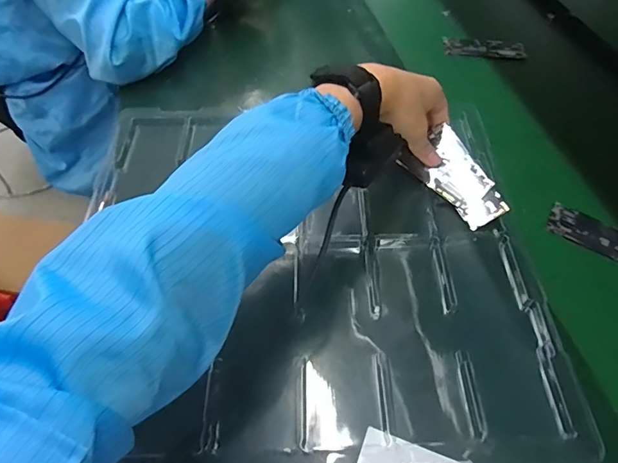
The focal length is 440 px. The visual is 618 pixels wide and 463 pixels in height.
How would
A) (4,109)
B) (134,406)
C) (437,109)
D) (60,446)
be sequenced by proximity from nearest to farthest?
(60,446)
(134,406)
(437,109)
(4,109)

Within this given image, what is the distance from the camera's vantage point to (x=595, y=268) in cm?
42.9

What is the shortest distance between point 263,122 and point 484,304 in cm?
26.8

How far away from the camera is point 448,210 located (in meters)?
0.46

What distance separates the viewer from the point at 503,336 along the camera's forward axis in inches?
15.41

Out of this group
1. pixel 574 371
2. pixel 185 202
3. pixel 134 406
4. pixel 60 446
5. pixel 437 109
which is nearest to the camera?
pixel 60 446

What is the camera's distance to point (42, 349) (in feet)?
0.66

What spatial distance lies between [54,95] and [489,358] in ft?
2.59

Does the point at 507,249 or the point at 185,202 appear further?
the point at 507,249

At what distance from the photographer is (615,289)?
0.41m

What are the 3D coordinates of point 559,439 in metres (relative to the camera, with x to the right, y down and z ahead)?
(0.189, 0.157, 0.324)

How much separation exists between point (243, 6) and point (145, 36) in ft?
0.82

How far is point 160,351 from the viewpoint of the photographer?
0.762ft

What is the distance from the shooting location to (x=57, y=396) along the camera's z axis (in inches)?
7.61

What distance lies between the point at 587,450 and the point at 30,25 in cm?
90.4

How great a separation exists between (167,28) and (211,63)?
3.35 inches

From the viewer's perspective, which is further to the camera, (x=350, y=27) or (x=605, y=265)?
(x=350, y=27)

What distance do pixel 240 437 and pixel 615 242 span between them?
410 millimetres

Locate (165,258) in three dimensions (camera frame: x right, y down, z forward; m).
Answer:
(-0.079, 0.015, 0.249)

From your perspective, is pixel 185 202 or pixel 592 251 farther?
pixel 592 251

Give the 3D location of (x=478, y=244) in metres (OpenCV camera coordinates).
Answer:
(0.171, 0.013, 0.435)

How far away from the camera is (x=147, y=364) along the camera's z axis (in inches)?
8.98

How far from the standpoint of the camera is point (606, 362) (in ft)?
1.24
